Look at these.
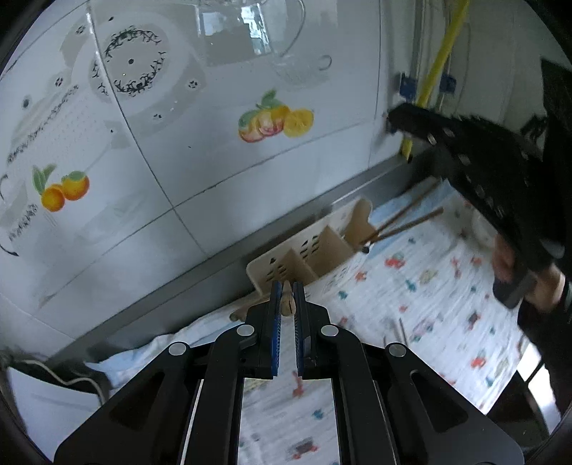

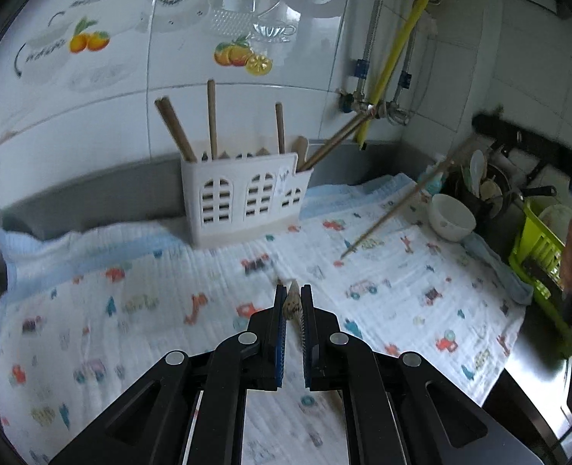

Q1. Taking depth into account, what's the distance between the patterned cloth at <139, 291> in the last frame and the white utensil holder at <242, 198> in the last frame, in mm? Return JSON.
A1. {"answer_mm": 190}

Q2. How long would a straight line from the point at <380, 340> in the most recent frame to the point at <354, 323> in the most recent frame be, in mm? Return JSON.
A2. {"answer_mm": 41}

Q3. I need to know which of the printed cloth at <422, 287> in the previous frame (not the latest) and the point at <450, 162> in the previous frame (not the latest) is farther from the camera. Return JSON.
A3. {"answer": "printed cloth at <422, 287> in the previous frame (not the latest)"}

